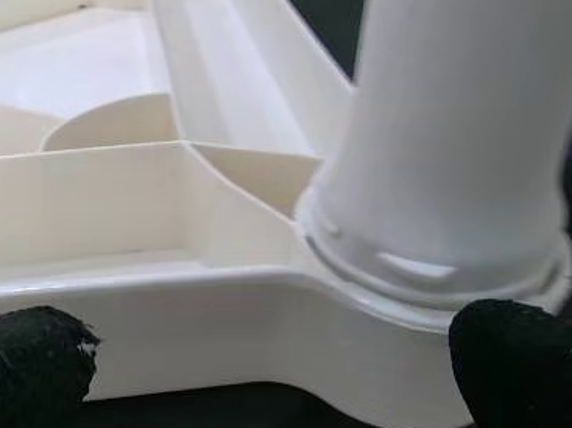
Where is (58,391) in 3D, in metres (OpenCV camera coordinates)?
(-0.031, 0.024, 0.084)

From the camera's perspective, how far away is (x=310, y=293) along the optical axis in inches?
3.85

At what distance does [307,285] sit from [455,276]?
0.02 metres

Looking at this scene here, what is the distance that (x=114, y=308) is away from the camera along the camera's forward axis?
0.10 m

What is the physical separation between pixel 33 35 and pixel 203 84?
8.2cm

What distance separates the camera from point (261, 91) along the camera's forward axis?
22.2 centimetres

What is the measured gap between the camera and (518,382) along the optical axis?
0.276 feet

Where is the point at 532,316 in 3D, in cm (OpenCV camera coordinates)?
(3.1, 1.3, 8.3)

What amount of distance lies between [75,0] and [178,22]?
0.152 ft

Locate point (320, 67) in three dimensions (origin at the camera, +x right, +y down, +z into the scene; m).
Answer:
(0.009, -0.039, 0.179)

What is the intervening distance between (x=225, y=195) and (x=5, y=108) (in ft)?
0.20

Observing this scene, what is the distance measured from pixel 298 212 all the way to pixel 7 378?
57mm

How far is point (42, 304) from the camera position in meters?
0.09

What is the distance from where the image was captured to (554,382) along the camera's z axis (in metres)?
0.08

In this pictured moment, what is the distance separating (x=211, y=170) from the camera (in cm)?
12.3

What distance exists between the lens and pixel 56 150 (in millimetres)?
131

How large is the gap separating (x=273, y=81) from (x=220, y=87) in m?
0.02

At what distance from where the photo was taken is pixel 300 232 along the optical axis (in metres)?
0.11
